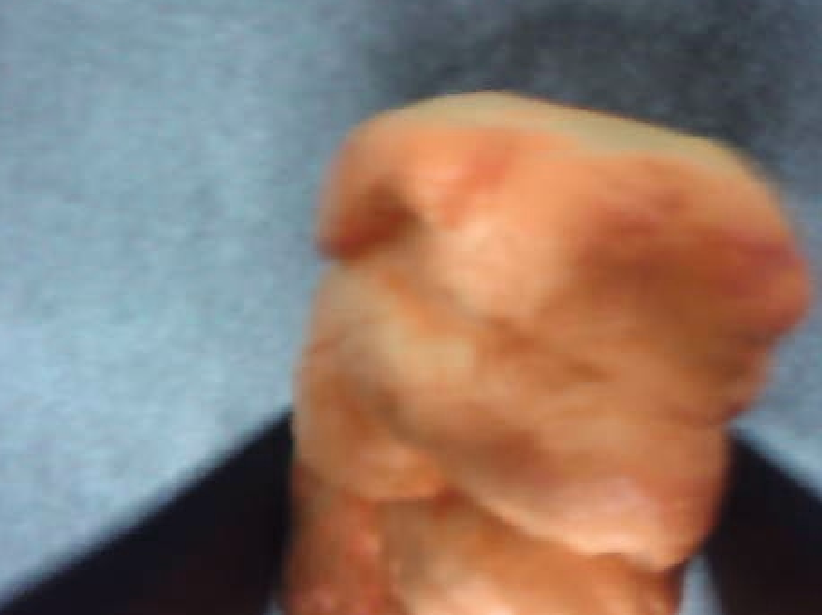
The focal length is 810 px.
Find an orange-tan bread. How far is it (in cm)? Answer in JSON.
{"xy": [562, 290], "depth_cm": 7.7}
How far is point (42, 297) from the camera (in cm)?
13.9
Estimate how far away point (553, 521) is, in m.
0.078
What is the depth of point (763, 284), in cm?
7.9
